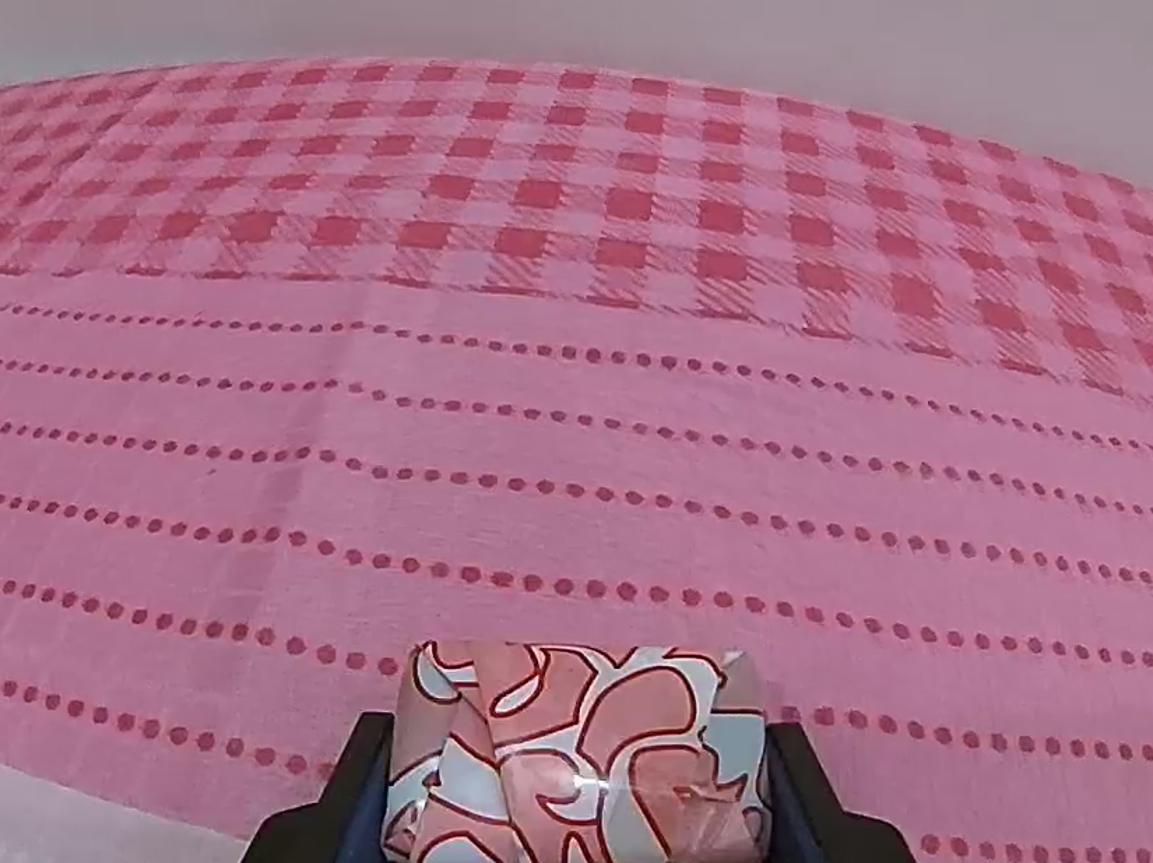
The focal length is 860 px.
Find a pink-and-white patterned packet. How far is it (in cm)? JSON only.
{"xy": [577, 770], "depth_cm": 10.2}
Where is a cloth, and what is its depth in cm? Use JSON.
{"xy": [724, 414], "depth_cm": 17.4}
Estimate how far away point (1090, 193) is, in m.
0.254
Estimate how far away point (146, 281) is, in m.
0.202
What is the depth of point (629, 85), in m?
0.277
